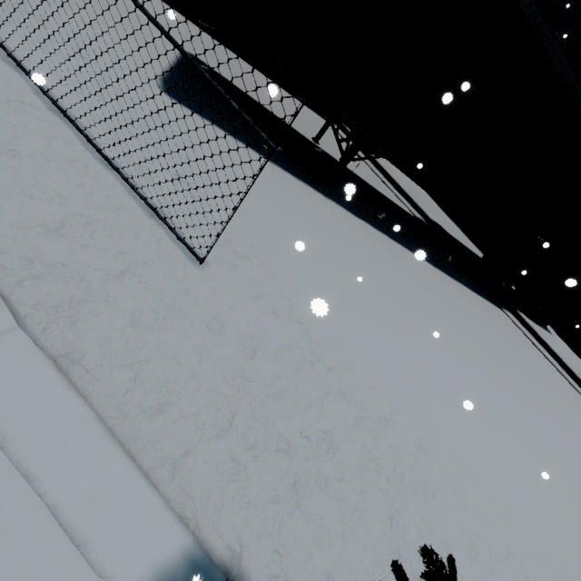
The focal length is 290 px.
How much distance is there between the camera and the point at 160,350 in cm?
226

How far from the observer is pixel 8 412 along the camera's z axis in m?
1.46

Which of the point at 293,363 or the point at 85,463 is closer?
the point at 85,463

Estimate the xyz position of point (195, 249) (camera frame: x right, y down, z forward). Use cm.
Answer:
(-100, -44, 308)

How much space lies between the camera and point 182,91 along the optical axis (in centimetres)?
526

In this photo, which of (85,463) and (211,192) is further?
(211,192)

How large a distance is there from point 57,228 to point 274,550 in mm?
2889

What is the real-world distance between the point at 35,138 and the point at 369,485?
175 inches

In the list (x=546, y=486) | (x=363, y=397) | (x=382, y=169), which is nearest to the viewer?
(x=363, y=397)

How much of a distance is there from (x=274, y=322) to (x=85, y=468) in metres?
1.96

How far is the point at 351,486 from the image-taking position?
2.58 meters

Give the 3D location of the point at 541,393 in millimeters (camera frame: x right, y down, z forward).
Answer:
(6545, 2686, 7574)

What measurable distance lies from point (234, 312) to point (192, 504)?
1.56m

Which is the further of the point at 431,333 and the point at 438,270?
the point at 438,270

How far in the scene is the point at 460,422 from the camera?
4453 mm

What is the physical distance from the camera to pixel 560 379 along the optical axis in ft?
31.5

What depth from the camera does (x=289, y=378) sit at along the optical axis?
284 cm

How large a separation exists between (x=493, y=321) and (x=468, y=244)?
4672 millimetres

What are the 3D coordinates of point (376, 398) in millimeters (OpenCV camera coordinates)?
(1034, 1296, 3500)

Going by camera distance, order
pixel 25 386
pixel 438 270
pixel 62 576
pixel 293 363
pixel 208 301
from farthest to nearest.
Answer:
pixel 438 270 → pixel 293 363 → pixel 208 301 → pixel 25 386 → pixel 62 576

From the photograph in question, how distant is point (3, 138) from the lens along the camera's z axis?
2498 millimetres

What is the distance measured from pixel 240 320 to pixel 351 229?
13.7 ft

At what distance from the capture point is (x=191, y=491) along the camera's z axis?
1.86 m
